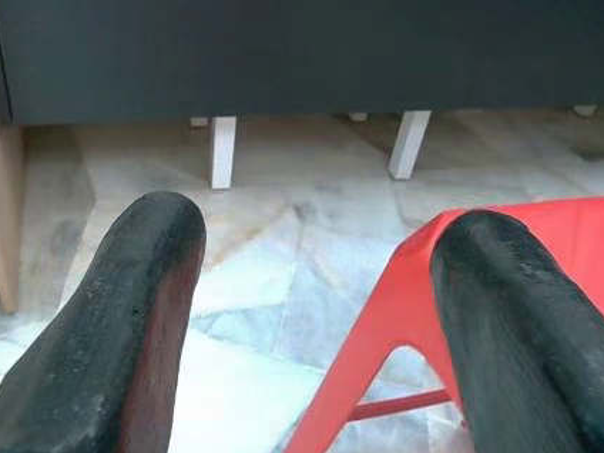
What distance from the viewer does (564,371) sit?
0.066 m

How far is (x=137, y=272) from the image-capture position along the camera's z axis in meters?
0.075

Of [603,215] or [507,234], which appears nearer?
[507,234]

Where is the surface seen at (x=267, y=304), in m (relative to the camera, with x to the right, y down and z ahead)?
(-0.056, 0.123, 0.927)

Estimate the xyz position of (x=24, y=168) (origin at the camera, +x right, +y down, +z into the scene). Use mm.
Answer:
(-513, -107, 1045)

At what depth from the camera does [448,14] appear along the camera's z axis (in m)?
0.928

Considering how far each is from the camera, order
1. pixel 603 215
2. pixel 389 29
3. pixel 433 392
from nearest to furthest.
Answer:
pixel 603 215, pixel 433 392, pixel 389 29

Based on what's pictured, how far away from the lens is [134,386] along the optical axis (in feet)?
0.200

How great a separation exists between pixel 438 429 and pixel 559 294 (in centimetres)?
78.8

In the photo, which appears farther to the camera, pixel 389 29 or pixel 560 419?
pixel 389 29

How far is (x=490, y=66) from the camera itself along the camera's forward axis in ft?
3.361

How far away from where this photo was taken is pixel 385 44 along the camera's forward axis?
3.041 feet

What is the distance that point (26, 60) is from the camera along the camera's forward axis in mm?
757

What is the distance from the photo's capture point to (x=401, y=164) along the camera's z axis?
1.231 m

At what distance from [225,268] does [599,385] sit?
3.031 ft

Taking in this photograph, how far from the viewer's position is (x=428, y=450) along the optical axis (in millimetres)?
777

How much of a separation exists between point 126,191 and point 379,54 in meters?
0.517

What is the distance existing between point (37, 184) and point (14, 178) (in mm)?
137

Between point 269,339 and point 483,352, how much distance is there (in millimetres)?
806

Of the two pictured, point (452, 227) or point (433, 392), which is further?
point (433, 392)

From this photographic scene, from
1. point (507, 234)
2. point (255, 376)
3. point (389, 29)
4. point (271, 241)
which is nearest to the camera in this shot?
point (507, 234)

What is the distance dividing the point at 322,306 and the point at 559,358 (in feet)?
2.892

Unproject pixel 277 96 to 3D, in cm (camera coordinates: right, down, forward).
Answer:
(-4.0, -20.9, 92.3)
